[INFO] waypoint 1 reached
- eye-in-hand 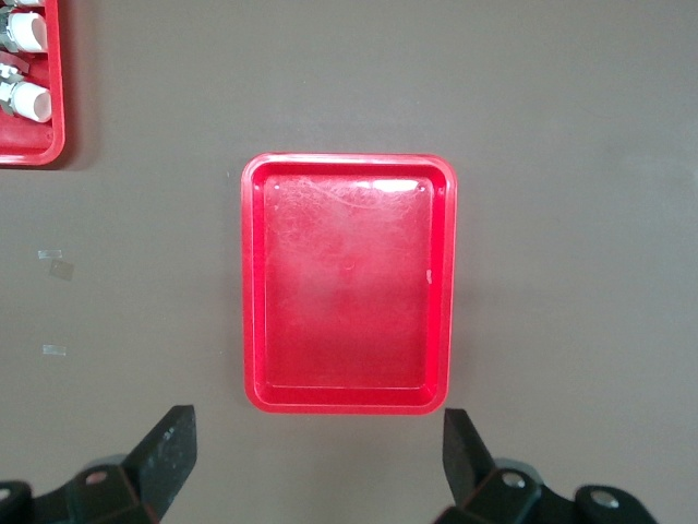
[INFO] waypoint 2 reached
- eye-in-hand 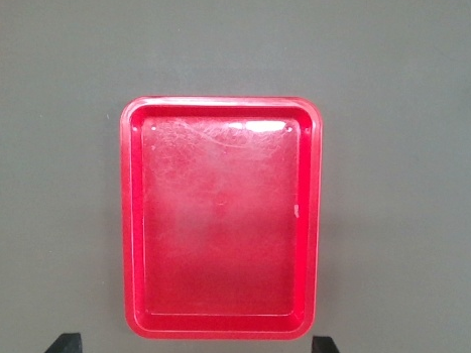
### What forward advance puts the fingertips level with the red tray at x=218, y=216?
about 39.2 centimetres

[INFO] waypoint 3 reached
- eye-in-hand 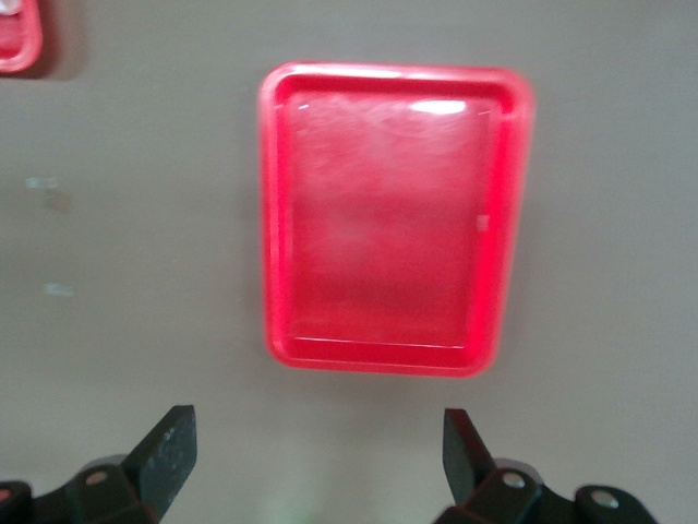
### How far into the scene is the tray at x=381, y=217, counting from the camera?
about 47.2 centimetres

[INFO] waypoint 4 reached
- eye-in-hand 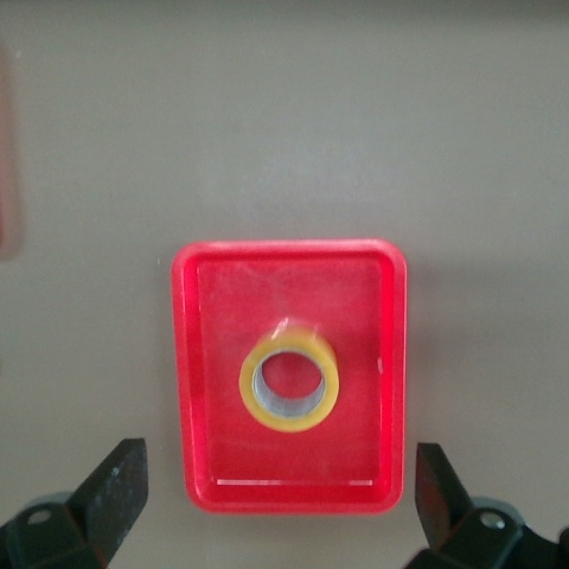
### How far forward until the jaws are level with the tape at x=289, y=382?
about 39.2 centimetres

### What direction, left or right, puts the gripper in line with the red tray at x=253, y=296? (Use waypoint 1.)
left

